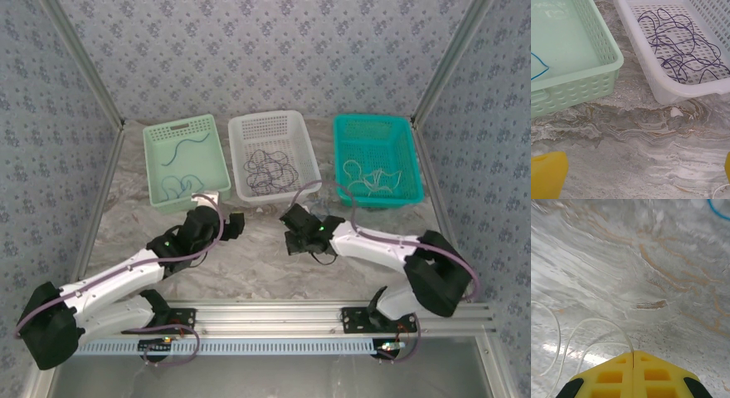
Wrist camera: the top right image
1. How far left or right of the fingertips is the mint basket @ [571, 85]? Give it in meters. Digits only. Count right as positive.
-0.084
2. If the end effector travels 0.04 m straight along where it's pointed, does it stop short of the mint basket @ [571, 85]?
Yes
